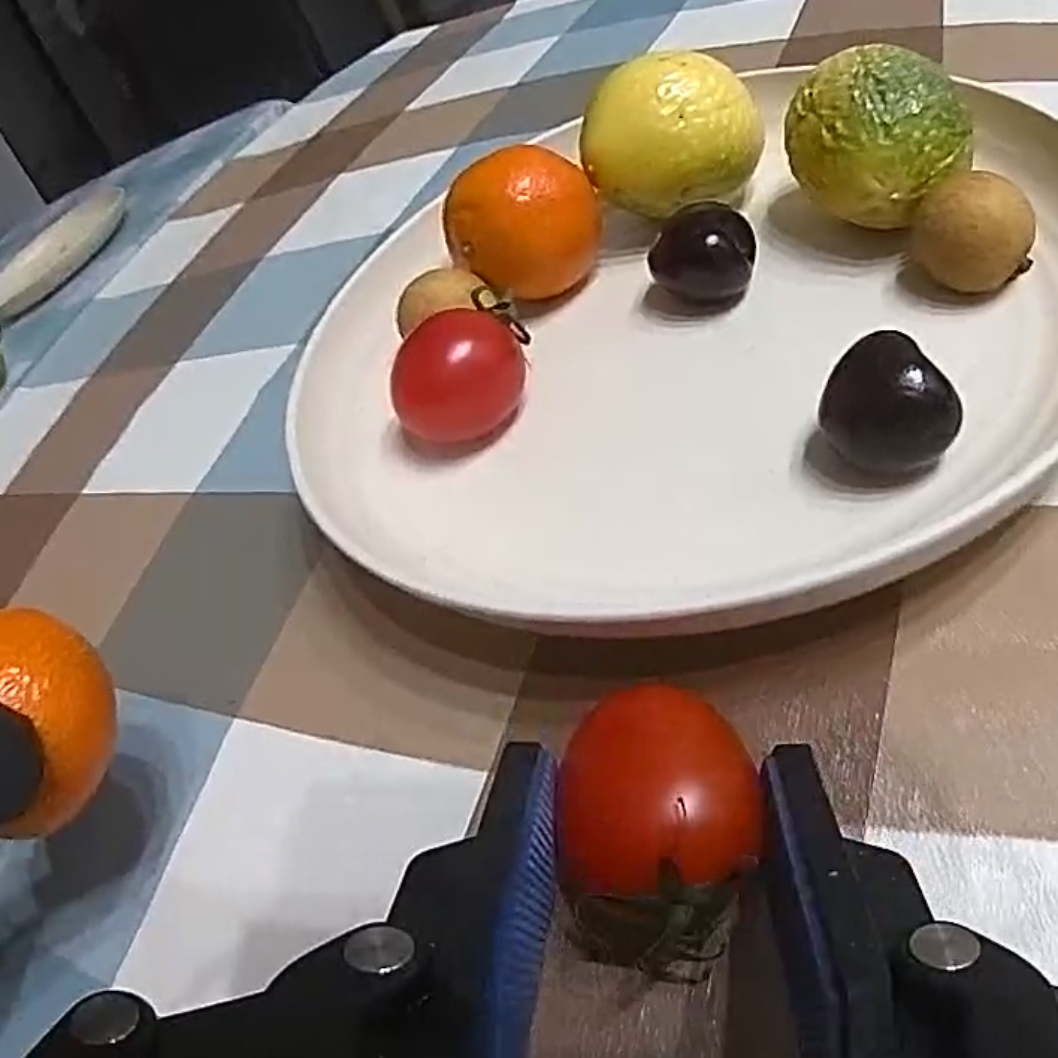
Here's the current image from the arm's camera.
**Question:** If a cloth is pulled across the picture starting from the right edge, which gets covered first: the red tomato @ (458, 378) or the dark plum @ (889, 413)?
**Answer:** The dark plum

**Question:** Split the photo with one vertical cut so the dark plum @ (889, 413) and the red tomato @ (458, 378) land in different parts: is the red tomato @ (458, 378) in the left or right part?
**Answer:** Left

